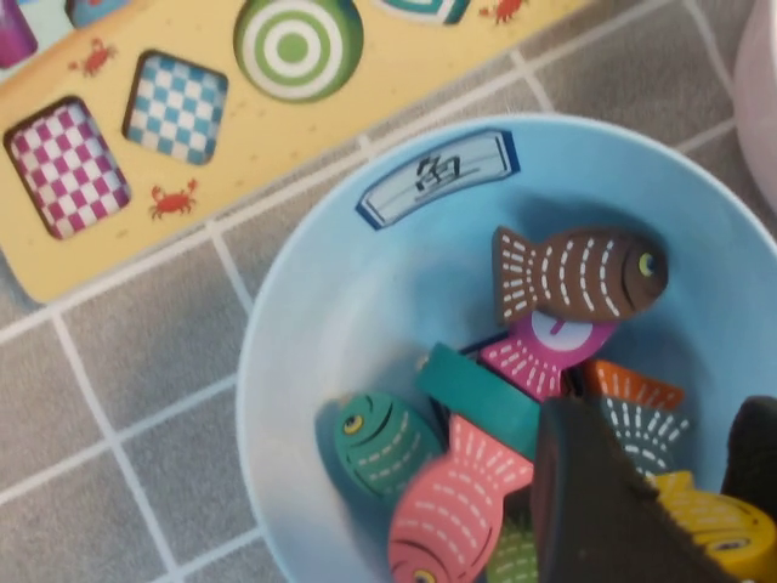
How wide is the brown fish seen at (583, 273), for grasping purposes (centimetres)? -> Approx. 2.2 centimetres
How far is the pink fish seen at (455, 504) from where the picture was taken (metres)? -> Approx. 0.166 metres
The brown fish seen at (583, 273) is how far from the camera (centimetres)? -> Approx. 17.1 centimetres
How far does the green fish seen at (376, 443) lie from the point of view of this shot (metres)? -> Approx. 0.179 metres
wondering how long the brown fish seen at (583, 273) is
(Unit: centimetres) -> Approx. 4.0 centimetres
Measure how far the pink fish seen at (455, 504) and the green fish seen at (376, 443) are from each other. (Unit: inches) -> Approx. 1.0 inches
